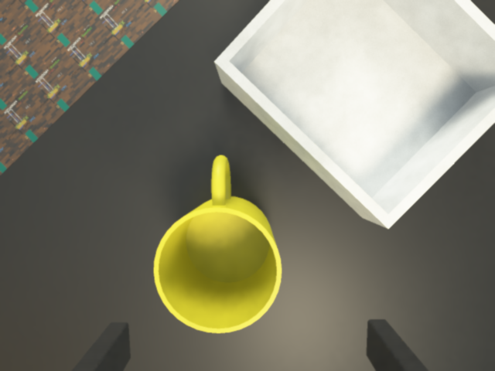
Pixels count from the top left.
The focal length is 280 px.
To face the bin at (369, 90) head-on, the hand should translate 11 cm to the right and 14 cm up.
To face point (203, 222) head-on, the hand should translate 4 cm to the left and 2 cm up.
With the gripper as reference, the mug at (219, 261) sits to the left.
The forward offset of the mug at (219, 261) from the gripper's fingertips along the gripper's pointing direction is 14 cm.
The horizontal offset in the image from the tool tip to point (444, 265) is 19 cm to the right.
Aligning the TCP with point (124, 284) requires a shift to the left.
